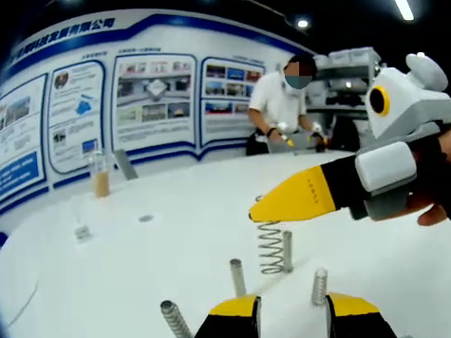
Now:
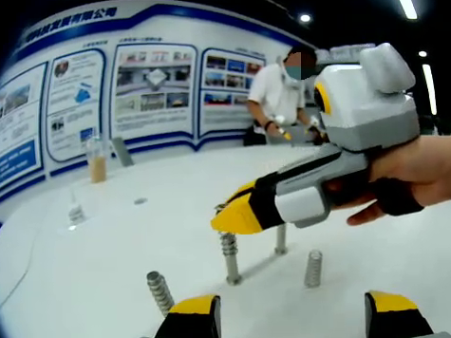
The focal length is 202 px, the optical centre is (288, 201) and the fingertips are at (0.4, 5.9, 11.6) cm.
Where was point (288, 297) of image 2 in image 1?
[294, 316]
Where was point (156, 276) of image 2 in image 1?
[169, 305]
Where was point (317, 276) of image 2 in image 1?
[323, 294]
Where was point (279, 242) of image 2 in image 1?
[286, 260]
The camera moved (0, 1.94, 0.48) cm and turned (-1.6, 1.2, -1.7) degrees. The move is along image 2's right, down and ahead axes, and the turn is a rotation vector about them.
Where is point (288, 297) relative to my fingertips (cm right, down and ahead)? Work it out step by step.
Same point in image 1: (294, 316)
Lens distortion: too large to triangulate
Depth: about 18.6 cm
Right of the camera: about -0.1 cm
Down from the camera: about 9.6 cm
Offset = (right, down, depth) - fingertips = (-0.1, 9.6, 18.6) - (0.4, 5.9, 11.6) = (-0.5, 3.7, 7.0) cm
Is that point where the fingertips would close? no
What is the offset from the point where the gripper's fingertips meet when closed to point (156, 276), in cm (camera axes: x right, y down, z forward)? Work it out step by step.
Same point in image 1: (169, 305)
Lens distortion: too large to triangulate
Depth: about 12.1 cm
Right of the camera: about -10.0 cm
Down from the camera: about 5.7 cm
Offset = (right, down, depth) - fingertips = (-10.0, 5.7, 12.1) - (0.4, 5.9, 11.6) = (-10.4, -0.2, 0.5) cm
Is that point where the fingertips would close? no
